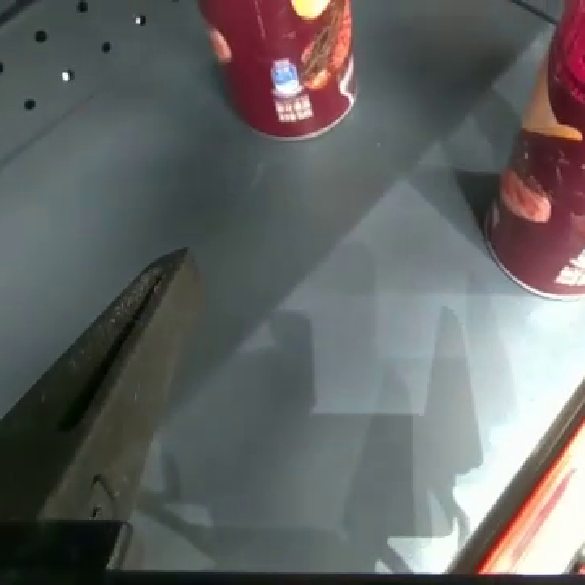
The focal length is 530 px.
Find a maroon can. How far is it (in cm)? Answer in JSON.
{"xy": [283, 39], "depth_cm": 20.6}
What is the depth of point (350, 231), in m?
0.228
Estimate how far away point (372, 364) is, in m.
0.205
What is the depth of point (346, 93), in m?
0.248
